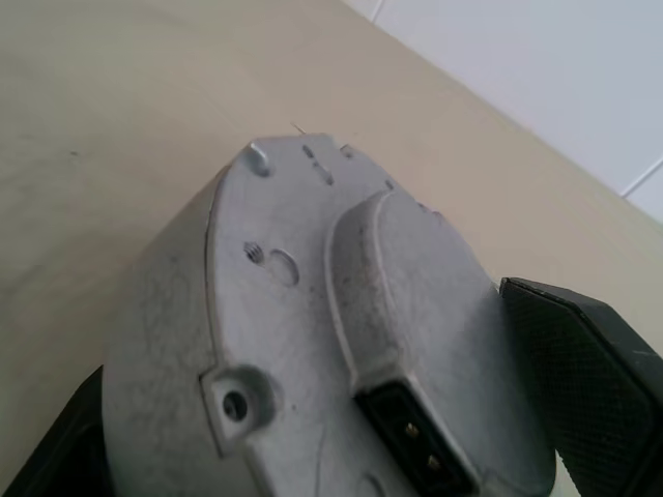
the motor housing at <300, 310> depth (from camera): 6 cm.
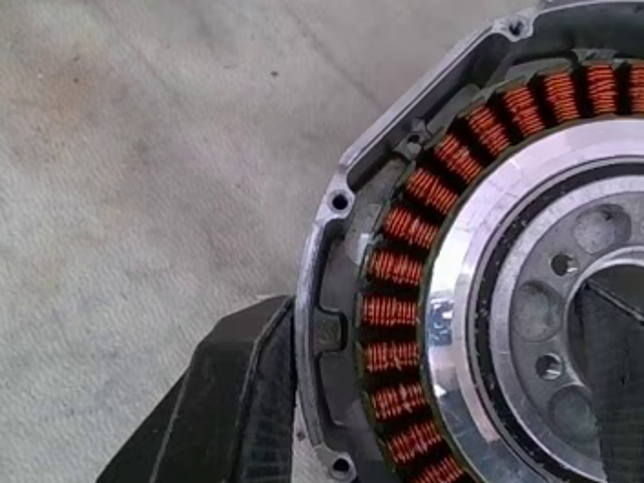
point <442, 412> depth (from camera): 10 cm.
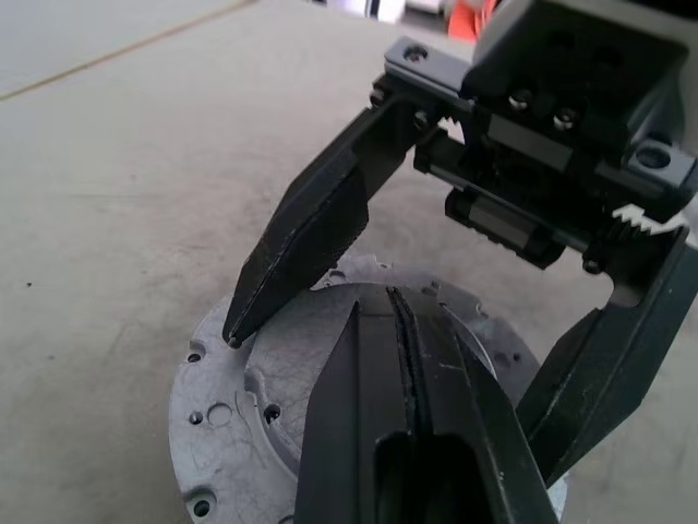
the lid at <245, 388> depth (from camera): 10 cm.
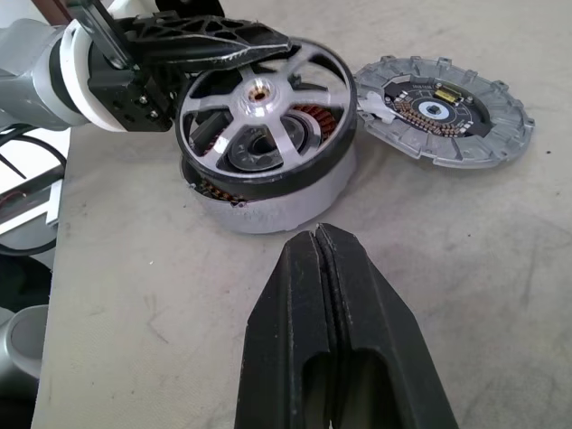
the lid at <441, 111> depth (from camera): 17 cm.
